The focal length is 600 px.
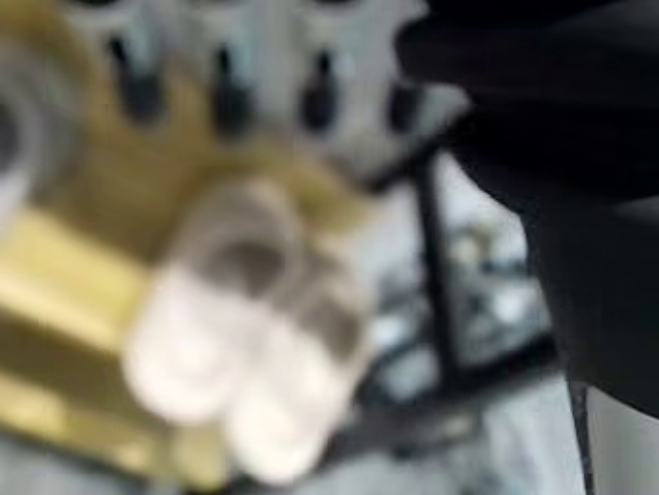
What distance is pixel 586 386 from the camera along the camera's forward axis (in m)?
0.11

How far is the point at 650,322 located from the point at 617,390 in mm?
18

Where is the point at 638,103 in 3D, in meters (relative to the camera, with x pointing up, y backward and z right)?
(0.016, -0.069, 0.035)

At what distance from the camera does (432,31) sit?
83 mm

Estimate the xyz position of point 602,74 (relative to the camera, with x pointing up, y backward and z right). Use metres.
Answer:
(0.019, -0.068, 0.030)

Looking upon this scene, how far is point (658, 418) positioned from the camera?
0.10 m

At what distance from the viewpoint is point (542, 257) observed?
9.5cm

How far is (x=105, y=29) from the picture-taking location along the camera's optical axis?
20.7 cm

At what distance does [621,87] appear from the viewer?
68mm

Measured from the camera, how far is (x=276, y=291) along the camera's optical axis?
474 millimetres

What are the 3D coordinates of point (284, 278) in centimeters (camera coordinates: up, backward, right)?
(-2.4, -47.7, -3.6)

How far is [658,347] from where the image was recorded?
0.302 feet

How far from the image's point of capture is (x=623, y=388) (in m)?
0.10
